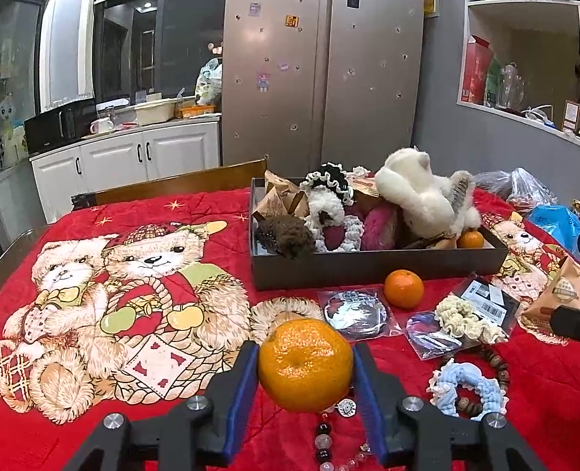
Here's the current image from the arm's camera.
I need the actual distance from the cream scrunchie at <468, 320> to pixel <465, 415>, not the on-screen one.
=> My estimate is 8.2 cm.
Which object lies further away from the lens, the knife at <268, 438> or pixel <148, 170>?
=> No knife in view, so I can't say.
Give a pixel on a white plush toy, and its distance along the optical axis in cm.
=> <417, 196>, 27.5 cm
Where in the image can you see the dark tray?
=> <370, 267>
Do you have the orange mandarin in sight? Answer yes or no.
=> Yes
